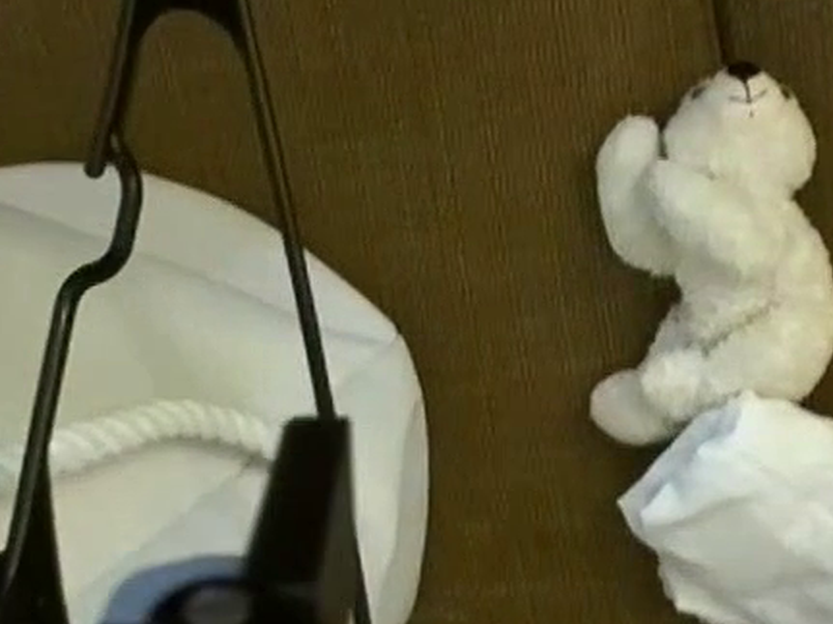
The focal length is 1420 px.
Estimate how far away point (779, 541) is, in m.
0.670
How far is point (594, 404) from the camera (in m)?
0.724
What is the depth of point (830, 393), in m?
0.705
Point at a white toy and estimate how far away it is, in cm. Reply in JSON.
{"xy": [702, 176], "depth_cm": 64.6}
